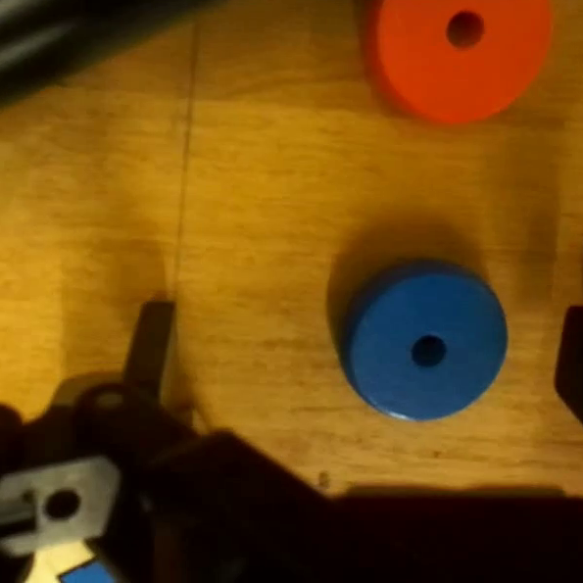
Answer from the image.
Q: Would lifting the blue circle straight up in the picture leave it on the right side of the image? Answer in JSON.
A: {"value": "yes"}
Q: Sorting the image centre and the orange disc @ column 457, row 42 by x descending, which comes first, the object or the centre? Answer in JSON.
A: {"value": "the object"}
Q: Which way does the orange disc travel if it's shoved inward, toward the photo's middle, right or left? Answer in JSON.
A: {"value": "left"}
Q: Suppose the blue circle moved straight down the image without any sideways drift. Would it end up in the right half of the frame? Answer in JSON.
A: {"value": "yes"}
